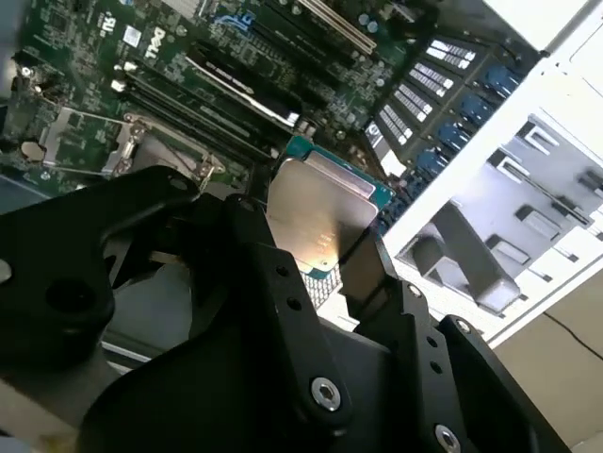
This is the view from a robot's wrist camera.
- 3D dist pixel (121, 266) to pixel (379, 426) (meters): 0.069
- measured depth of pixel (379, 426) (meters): 0.069
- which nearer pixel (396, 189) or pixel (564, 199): pixel (396, 189)
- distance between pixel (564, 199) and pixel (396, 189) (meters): 0.271
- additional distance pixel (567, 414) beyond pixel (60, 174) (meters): 1.788
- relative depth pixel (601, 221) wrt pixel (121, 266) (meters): 0.352
